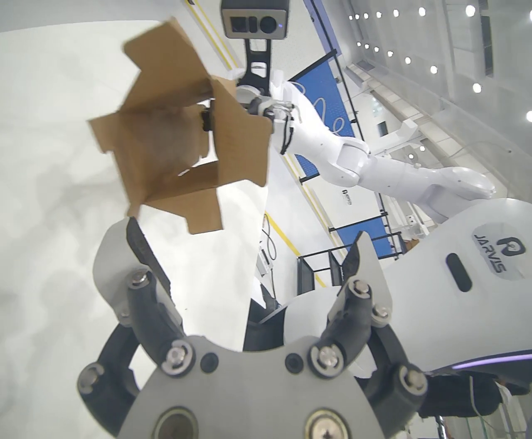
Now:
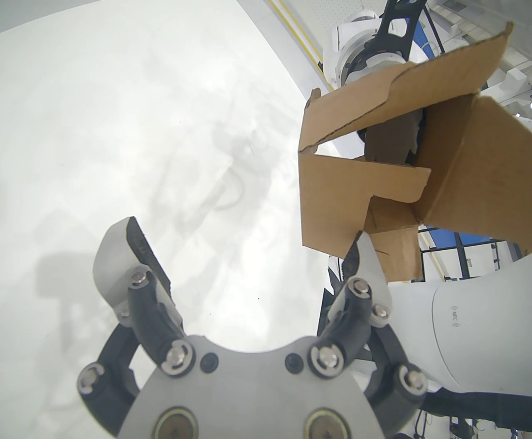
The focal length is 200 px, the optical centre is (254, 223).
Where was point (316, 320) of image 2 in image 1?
[244, 327]
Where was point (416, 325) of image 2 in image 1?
[326, 322]
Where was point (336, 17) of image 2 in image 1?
hidden
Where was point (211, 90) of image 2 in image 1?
hidden
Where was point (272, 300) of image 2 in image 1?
[201, 310]
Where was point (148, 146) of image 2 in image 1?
[79, 164]
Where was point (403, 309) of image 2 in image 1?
[316, 310]
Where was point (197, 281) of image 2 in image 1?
hidden
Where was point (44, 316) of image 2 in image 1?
out of view
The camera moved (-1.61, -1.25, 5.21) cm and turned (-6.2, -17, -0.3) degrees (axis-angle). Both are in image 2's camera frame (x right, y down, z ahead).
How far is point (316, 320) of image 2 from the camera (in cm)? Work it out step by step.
In image 1: (244, 327)
Lens distortion: small
Corrected for the turn = (244, 327) rotated by (6.2, 17, 0.3) degrees = (303, 303)
Parallax in y = 303 - 320 = -17 px
Pixels from centre = 303 - 223 = 80 px
Depth = (focal length * move down - pixels from centre * move ahead) / parallax = (200 * (-1.25) - 80 * 5.21) / (-17) = (-250 - 416.8) / (-17) = -666.8 / (-17) = 39.2 cm
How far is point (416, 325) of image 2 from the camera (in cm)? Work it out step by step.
In image 1: (326, 322)
Lens distortion: too large to triangulate
Estimated depth: about 38.6 cm
